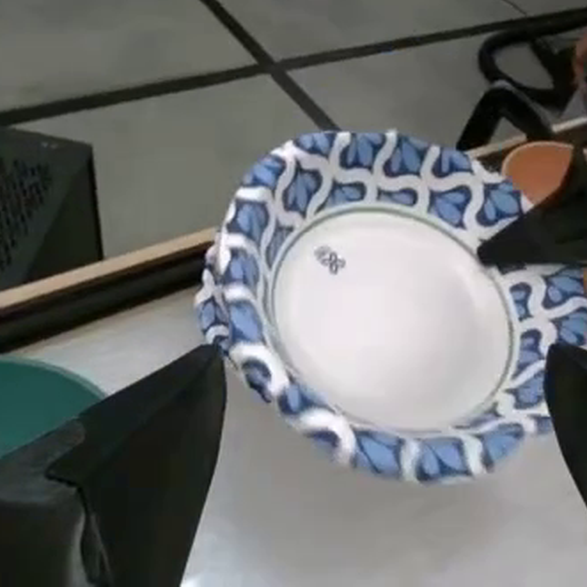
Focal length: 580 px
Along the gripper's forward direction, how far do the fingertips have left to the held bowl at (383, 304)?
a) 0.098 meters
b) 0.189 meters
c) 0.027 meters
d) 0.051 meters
b
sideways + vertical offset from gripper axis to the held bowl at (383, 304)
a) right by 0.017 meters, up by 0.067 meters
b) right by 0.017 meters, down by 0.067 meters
b
